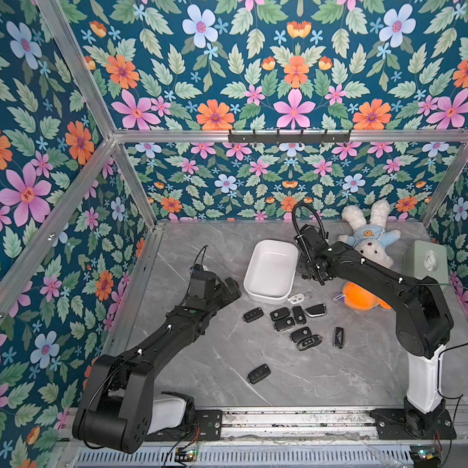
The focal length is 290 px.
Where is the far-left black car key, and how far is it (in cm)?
(249, 316), 94.1 cm
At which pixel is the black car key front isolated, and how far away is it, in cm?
(261, 373), 82.7 cm
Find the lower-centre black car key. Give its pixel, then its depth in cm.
(298, 335), 90.7 cm
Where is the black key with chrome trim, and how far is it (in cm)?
(308, 343), 87.5 cm
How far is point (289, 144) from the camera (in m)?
0.99
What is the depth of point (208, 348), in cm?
89.5
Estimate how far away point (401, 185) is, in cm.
112.6
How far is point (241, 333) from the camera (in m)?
0.92
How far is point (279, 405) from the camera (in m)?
0.79
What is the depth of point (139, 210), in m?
1.18
